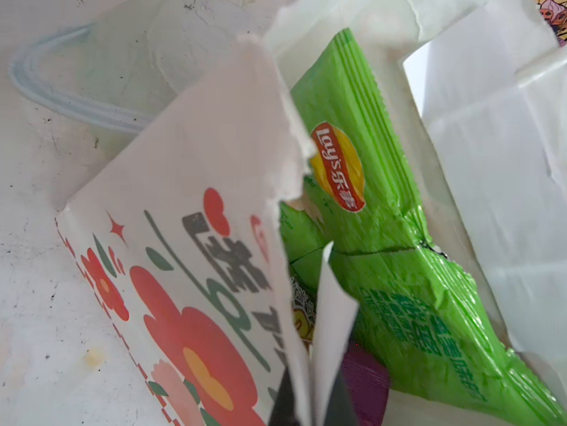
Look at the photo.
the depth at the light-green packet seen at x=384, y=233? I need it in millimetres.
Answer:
approximately 160 millimetres
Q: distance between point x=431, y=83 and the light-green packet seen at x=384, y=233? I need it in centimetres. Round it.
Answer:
approximately 6 centimetres
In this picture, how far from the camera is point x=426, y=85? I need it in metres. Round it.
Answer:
approximately 0.15 metres
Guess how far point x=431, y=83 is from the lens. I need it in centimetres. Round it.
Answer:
approximately 15 centimetres
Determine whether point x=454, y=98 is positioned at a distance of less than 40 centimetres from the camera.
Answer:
yes
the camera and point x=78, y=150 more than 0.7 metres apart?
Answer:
no
